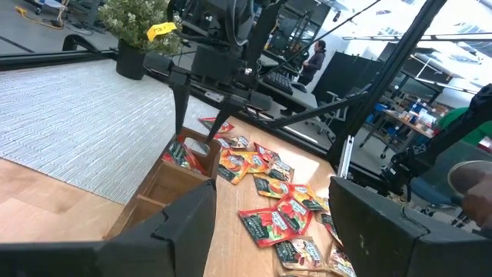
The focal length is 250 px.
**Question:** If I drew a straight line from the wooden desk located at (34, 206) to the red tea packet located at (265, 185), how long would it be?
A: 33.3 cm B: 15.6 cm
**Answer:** A

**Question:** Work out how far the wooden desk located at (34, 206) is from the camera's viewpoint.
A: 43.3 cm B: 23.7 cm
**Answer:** B

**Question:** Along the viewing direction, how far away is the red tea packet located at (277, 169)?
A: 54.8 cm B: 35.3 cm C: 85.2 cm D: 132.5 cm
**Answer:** A

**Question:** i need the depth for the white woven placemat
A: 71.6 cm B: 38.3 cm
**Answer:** B

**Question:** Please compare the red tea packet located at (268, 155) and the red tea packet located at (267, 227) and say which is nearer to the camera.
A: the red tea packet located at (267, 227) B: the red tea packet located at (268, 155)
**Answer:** A

